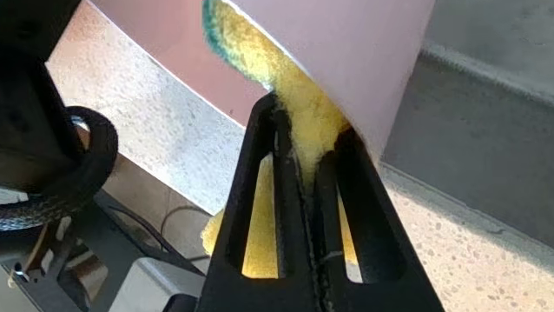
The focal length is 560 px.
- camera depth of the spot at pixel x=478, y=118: 430 millimetres.
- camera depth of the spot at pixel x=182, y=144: 428 millimetres.
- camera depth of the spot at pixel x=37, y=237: 584 millimetres.
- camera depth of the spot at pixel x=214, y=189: 420 millimetres.
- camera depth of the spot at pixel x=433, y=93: 461 millimetres.
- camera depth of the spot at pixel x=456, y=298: 332 millimetres.
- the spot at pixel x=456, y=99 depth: 454 millimetres.
